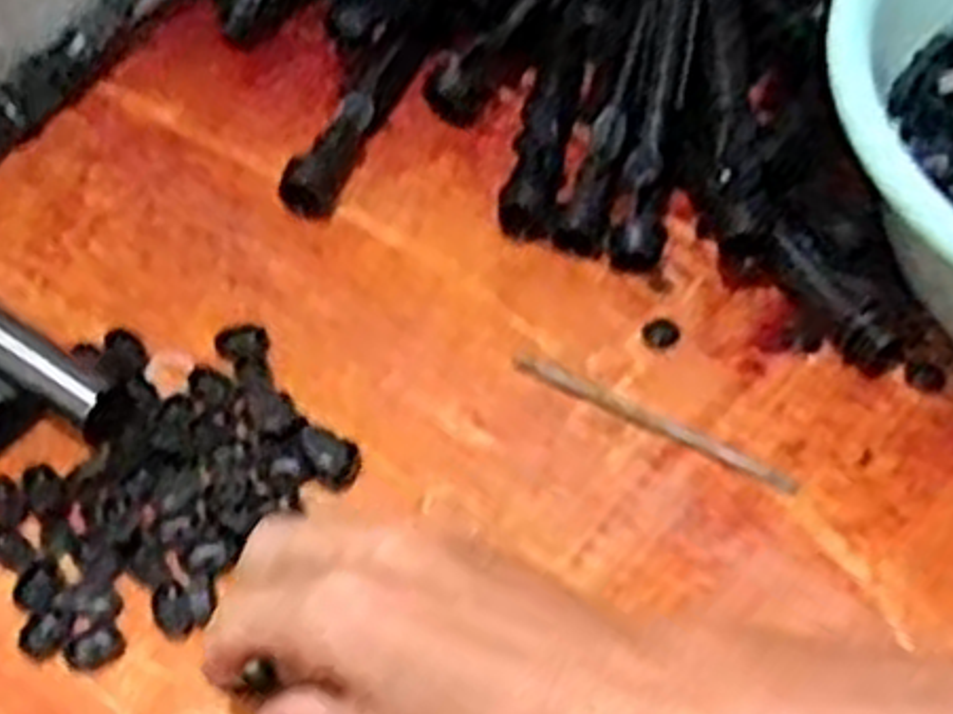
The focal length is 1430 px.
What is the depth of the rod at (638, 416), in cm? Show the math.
Edges: (515, 358), (796, 489)
True size ~ 11.9 cm
Size in pixels = sqrt((796 - 515)**2 + (489 - 358)**2) = 310 px
Distance from the camera = focal length * true size / size in pixels = 1430 * 11.9 / 310 = 54.9 cm
